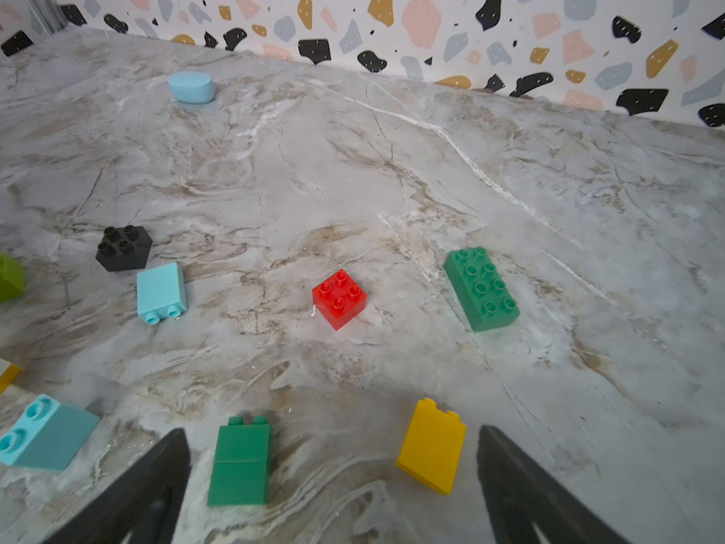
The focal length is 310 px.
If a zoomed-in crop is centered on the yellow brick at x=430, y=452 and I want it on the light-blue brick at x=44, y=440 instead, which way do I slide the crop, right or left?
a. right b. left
b.
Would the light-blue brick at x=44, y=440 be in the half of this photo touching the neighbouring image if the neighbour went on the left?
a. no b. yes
b.
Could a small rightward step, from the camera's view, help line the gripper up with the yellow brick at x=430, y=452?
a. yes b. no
a.
